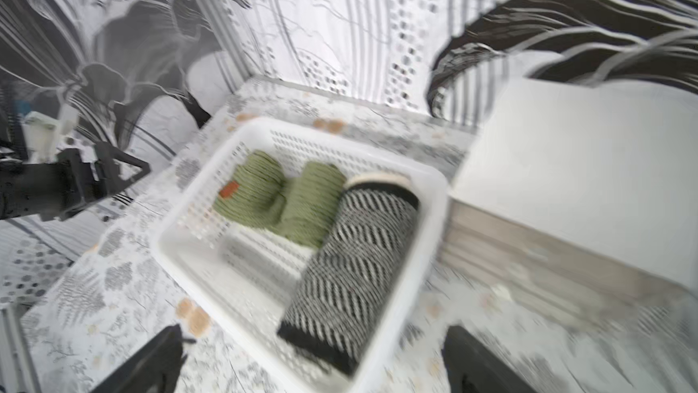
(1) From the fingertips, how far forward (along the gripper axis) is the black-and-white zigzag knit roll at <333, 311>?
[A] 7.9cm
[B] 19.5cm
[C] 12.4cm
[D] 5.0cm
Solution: C
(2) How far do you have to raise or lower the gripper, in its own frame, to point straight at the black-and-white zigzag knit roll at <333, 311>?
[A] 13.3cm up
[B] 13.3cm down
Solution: B
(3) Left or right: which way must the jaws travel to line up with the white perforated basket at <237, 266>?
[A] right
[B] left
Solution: B
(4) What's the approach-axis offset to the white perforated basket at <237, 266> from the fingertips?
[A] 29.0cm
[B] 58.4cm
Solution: A
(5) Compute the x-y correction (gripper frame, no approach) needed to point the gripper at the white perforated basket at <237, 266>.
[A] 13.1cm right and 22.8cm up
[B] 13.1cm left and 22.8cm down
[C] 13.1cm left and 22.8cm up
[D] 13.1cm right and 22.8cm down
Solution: B
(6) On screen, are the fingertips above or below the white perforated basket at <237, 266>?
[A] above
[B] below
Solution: B
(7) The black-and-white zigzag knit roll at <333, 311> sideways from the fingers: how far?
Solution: 1.9cm right
